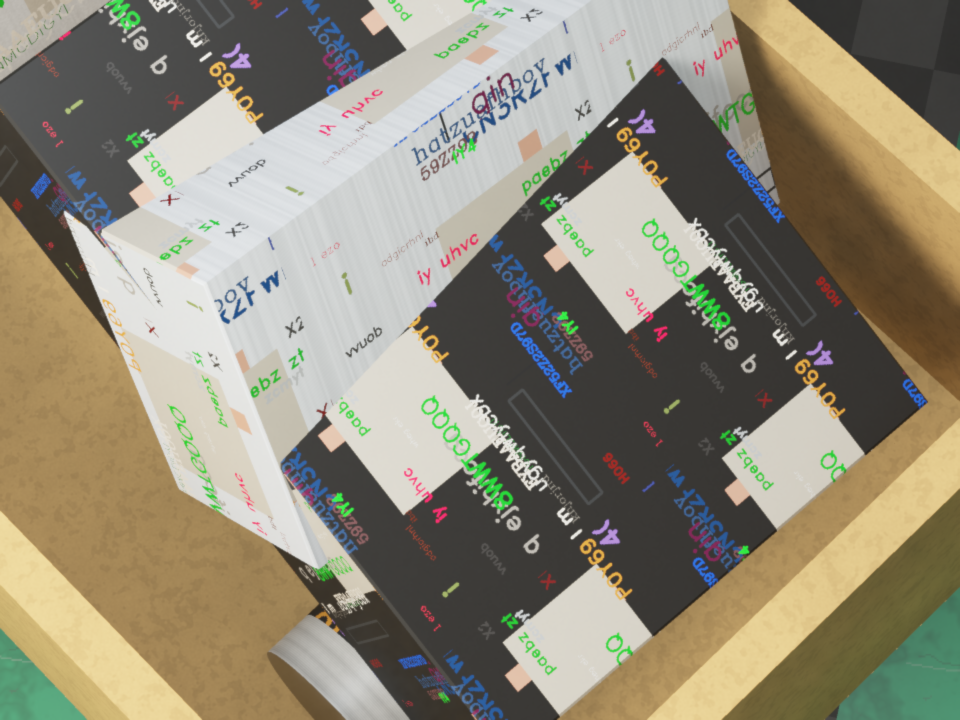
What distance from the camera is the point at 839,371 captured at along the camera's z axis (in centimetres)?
87.8

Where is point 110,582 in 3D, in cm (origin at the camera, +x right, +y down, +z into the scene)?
(-10.8, 6.5, 98.0)

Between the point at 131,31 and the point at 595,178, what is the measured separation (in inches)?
4.92

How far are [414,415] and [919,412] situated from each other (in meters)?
0.20

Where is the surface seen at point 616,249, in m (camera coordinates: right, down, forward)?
(0.035, -0.028, 0.866)

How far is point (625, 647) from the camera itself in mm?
851

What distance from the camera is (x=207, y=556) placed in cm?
98.1

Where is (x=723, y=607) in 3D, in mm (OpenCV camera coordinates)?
(70, 71, 968)

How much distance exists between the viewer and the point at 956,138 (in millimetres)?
1021

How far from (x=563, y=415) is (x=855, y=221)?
0.446ft

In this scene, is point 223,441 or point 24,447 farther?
point 24,447

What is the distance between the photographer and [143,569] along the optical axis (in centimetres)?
98.1

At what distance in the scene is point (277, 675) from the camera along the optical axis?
968 millimetres

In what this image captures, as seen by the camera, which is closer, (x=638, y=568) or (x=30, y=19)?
(x=638, y=568)

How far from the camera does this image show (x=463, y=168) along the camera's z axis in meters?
0.84

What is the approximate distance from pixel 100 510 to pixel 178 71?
191 mm

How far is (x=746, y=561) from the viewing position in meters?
0.97

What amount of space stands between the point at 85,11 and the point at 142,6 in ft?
0.51

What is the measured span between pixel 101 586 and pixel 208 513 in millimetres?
38

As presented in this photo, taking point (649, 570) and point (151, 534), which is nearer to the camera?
point (649, 570)

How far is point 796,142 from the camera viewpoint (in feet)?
3.08
